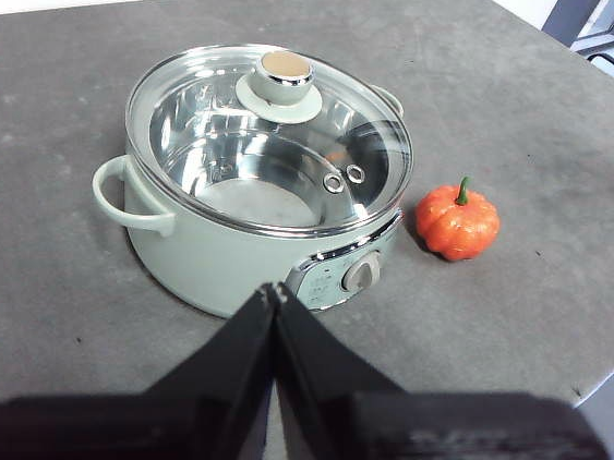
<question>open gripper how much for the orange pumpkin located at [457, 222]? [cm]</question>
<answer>7.9 cm</answer>
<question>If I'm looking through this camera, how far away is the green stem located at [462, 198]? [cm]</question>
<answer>50.8 cm</answer>
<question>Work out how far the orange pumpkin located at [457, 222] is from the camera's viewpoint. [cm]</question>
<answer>49.6 cm</answer>
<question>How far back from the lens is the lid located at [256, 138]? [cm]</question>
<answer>49.9 cm</answer>
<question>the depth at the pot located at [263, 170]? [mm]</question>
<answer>529 mm</answer>
